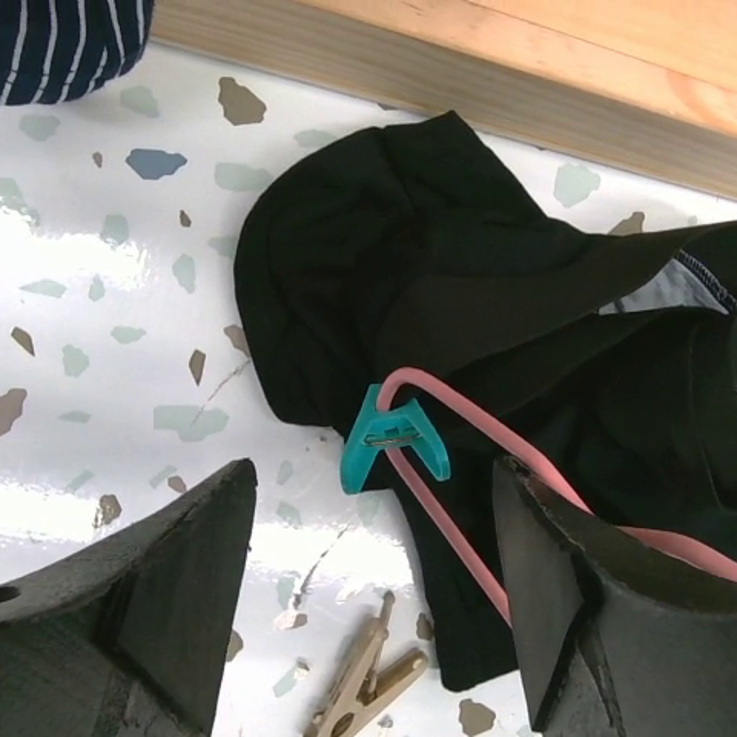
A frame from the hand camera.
The axial distance from the jaws to the teal clip @ (404,426) is 0.023 metres.
The straight-line distance between the gripper tips and the brown clip @ (363,691) is 0.135 metres.
The horizontal offset in the image from the tool tip to the teal clip @ (404,426) is 0.007 metres right.
